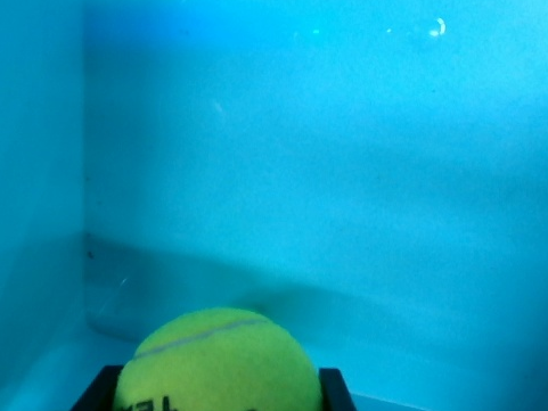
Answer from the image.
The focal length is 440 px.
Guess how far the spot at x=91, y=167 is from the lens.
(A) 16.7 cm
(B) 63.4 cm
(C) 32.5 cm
(A)
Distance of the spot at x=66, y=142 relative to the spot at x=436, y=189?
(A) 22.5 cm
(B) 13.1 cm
(B)
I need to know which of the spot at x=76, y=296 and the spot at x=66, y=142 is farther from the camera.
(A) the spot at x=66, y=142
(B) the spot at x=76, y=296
(B)
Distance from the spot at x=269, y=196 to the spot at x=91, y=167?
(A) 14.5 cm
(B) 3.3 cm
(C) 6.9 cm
(C)
